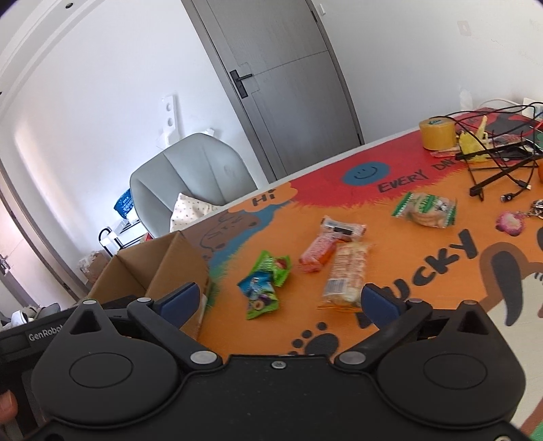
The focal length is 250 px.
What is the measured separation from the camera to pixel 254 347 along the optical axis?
0.259m

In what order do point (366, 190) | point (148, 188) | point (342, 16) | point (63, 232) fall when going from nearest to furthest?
point (366, 190), point (148, 188), point (342, 16), point (63, 232)

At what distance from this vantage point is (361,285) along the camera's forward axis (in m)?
0.253

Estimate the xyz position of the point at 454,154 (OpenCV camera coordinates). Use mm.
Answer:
(340, -135, 392)

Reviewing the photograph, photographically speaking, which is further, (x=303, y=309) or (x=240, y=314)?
(x=240, y=314)

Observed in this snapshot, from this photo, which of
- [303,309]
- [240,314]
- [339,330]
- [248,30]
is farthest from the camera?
[248,30]

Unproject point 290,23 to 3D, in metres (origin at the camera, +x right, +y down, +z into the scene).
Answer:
(0.088, -1.511, 1.469)

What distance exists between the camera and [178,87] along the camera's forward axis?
5.310ft

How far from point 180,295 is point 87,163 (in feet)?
8.009

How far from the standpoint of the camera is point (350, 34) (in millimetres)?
1212

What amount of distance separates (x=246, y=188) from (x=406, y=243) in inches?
31.82

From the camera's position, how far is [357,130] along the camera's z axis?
1958 millimetres

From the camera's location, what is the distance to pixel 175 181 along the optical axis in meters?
0.965

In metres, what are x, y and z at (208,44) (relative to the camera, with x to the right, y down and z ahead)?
(-0.520, -1.332, 1.484)

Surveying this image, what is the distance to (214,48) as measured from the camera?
1.508m

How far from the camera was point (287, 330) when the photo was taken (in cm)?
26.3

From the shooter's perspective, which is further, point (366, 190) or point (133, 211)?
point (133, 211)

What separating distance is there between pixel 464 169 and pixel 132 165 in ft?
7.274

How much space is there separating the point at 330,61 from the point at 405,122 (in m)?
0.892

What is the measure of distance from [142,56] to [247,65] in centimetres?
84.8

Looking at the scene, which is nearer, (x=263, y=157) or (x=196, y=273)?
(x=196, y=273)

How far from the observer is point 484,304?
0.179 metres

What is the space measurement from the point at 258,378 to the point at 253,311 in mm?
263
